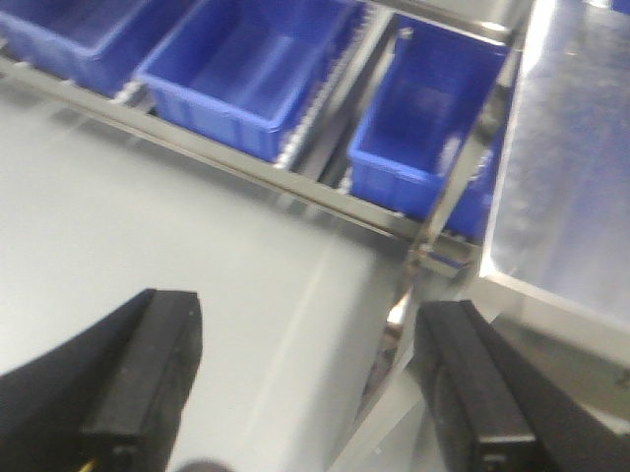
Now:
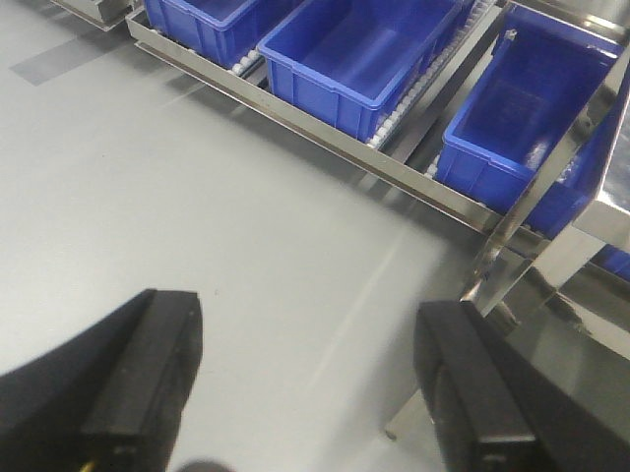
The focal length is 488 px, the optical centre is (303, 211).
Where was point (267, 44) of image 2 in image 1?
[149, 69]
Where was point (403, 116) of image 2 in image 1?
[311, 127]
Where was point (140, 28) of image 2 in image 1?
[6, 62]
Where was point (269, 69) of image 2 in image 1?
[155, 96]
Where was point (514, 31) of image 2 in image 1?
[411, 29]
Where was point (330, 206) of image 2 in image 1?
[247, 231]
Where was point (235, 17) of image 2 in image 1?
[109, 42]
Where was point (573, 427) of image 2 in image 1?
on the gripper
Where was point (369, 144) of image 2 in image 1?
[278, 163]
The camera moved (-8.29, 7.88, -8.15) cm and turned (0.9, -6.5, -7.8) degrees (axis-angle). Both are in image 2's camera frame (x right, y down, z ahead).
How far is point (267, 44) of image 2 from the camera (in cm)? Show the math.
Same point in image 1: (149, 69)
Lens distortion: small
Corrected for the turn = (149, 69) rotated by (-0.9, 6.5, 7.8) degrees = (228, 66)
Disparity in x = 228 - 267 = -39 px
Pixels from centre = 228 - 303 = -75 px
Depth = (focal length * move right - pixels from centre * move ahead) / disparity = (488 * (-8.29) - (-75) * (-8.15)) / (-39) = (-4045.52 - 611.25) / (-39) = -4656.77 / (-39) = 119.4 cm
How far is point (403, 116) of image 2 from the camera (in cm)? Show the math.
Same point in image 1: (311, 127)
Lens distortion: small
Corrected for the turn = (311, 127) rotated by (-0.9, 6.5, 7.8) degrees = (377, 140)
Disparity in x = 377 - 403 = -26 px
Pixels from centre = 377 - 303 = 74 px
Depth = (focal length * move right - pixels from centre * move ahead) / disparity = (488 * (-8.29) - 74 * (-8.15)) / (-26) = (-4045.52 - (-603.1)) / (-26) = -3442.42 / (-26) = 132.4 cm
